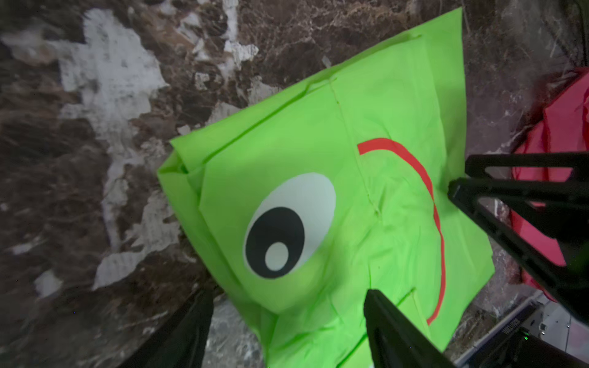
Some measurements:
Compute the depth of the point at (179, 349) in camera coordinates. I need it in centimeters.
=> approximately 6.9 cm
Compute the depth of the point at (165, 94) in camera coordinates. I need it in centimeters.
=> approximately 8.9 cm
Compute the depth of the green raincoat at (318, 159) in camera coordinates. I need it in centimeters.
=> approximately 11.0 cm
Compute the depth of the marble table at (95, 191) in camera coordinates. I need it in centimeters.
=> approximately 8.2 cm
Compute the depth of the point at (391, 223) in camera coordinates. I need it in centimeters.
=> approximately 13.5 cm
